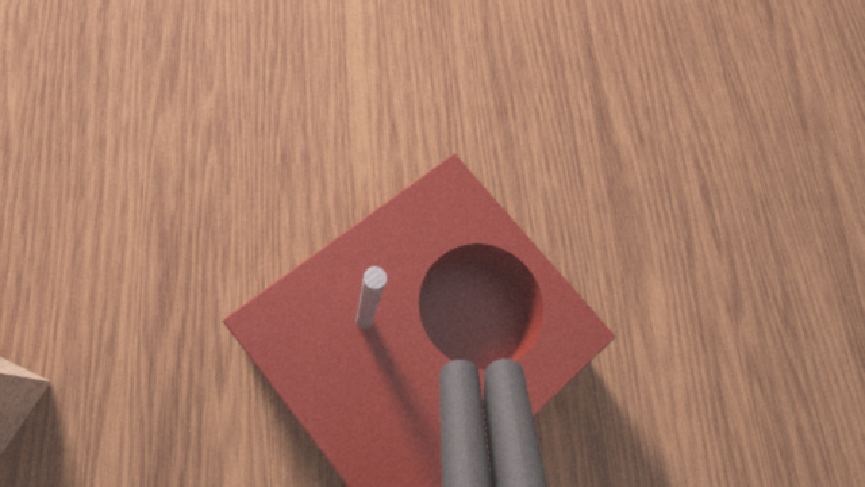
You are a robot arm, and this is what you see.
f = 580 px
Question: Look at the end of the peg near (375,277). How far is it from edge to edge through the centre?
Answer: 0.6 centimetres

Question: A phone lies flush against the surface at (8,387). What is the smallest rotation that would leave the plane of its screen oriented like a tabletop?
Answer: 90°

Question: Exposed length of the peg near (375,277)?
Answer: 6.0 centimetres

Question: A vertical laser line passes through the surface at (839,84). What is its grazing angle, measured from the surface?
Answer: 90°

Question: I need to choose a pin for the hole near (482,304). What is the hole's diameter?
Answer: 4.5 centimetres

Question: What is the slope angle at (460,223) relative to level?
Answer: 0°

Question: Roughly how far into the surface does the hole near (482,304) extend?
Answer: 2.2 centimetres

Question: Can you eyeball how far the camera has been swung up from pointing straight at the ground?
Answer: 20°

